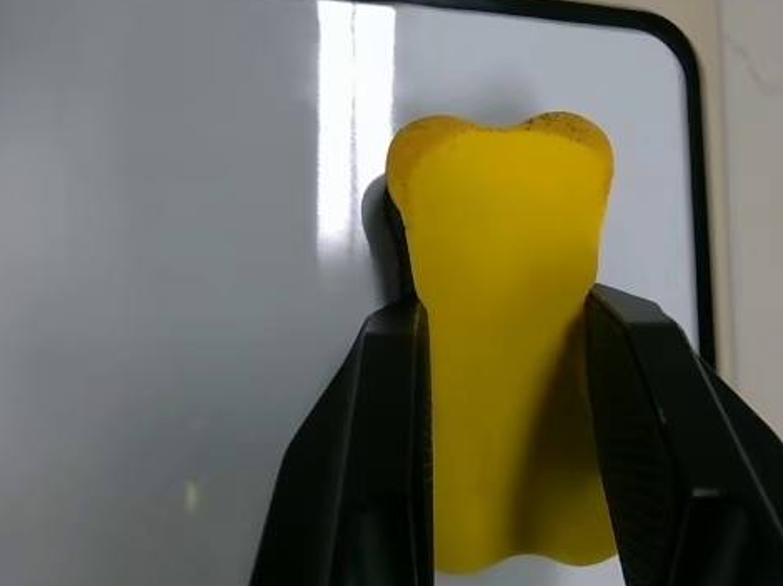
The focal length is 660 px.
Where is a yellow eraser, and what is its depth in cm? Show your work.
Pixel: (500, 208)
Edges: (498, 127), (515, 557)
Size in pixels = √((515 - 498)² + (557 - 127)²) = 430 px
Physical size ≈ 6.3 cm
Depth = focal length × physical size / size in pixels = 660 × 6.3 / 430 = 9.7 cm
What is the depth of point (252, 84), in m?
0.108
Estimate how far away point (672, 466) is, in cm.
6.4
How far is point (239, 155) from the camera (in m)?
0.107
